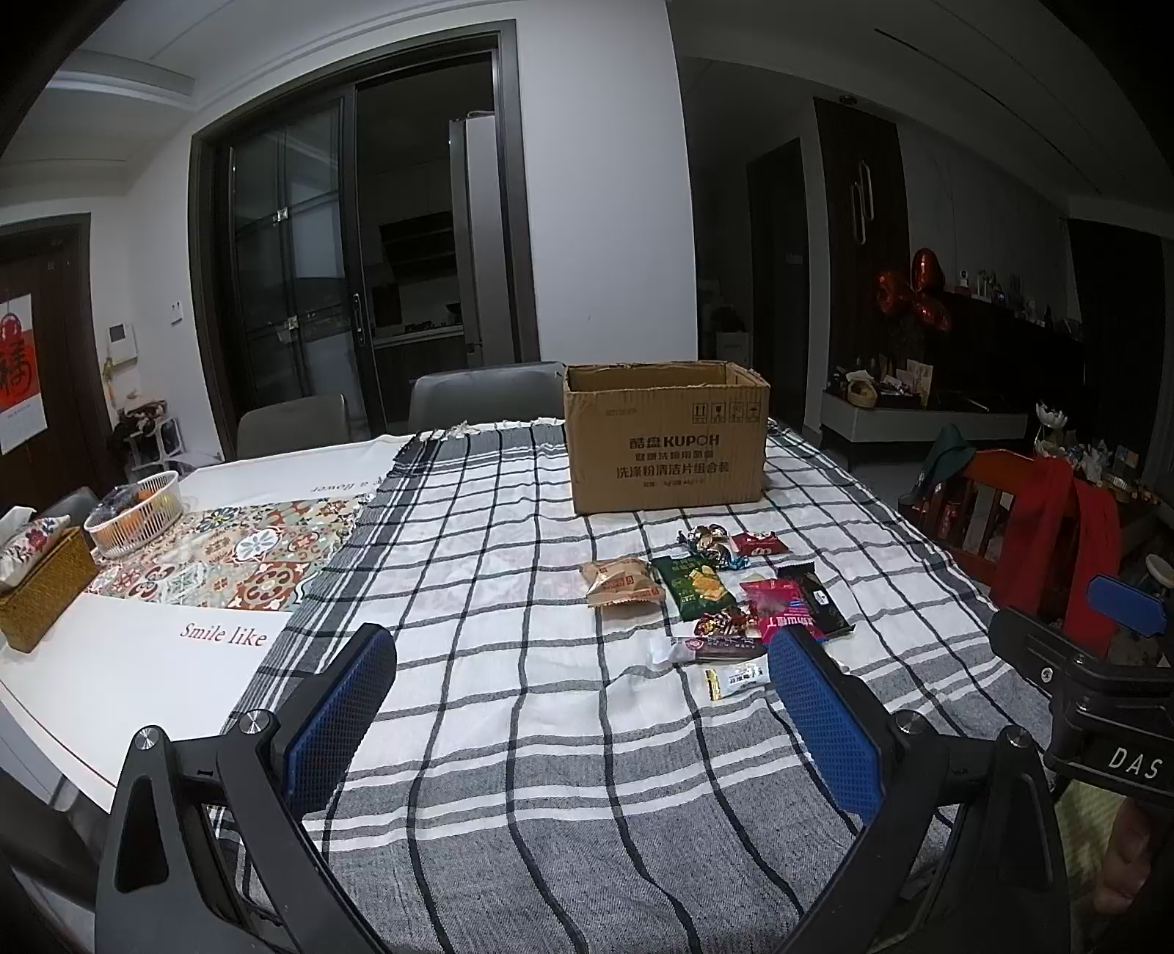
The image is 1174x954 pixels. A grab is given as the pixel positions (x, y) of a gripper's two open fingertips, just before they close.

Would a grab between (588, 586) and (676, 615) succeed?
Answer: Yes

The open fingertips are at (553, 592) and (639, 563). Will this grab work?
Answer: No

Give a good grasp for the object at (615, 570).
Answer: [[586, 586], [682, 608]]

